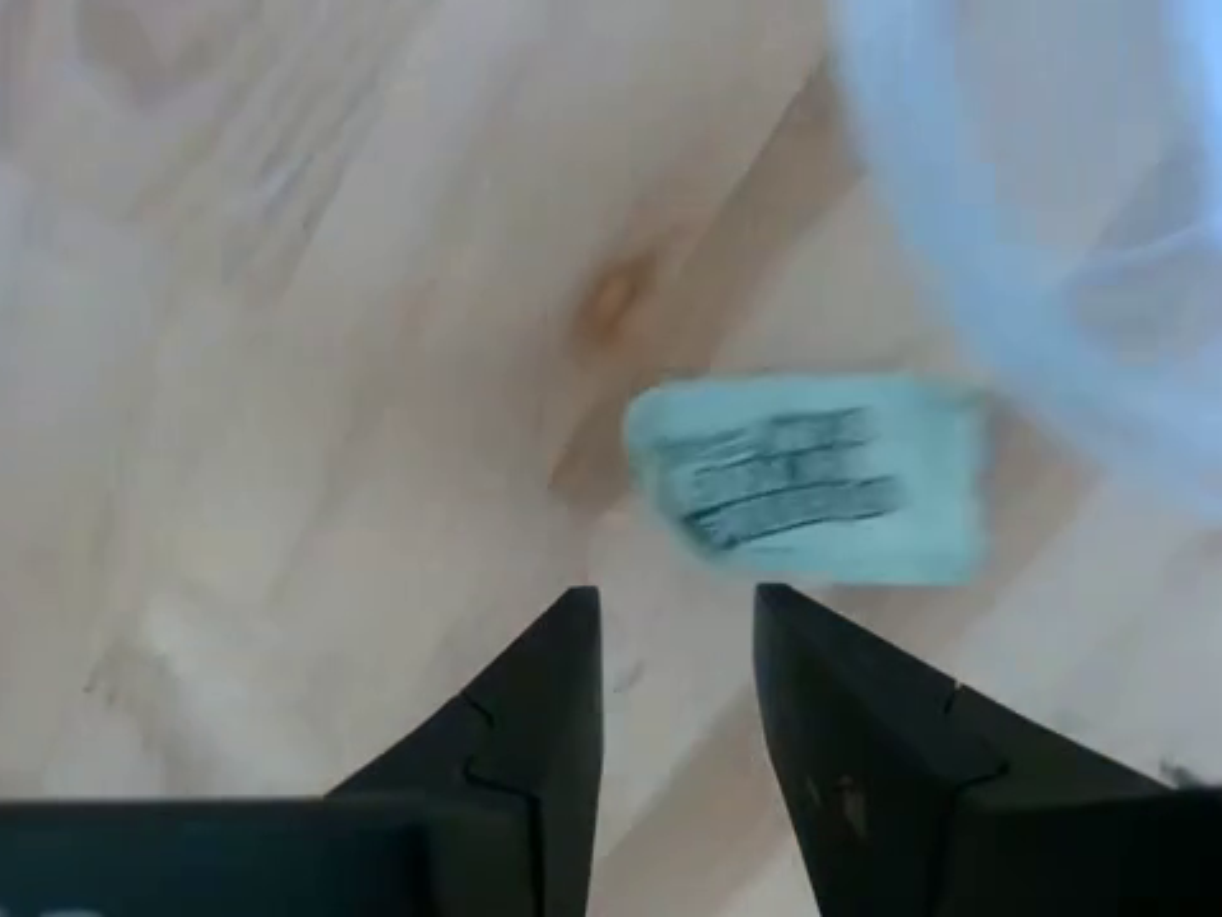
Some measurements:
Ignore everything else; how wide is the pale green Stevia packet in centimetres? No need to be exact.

Approx. 3 centimetres.

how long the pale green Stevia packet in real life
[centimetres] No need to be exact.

Approx. 5 centimetres.

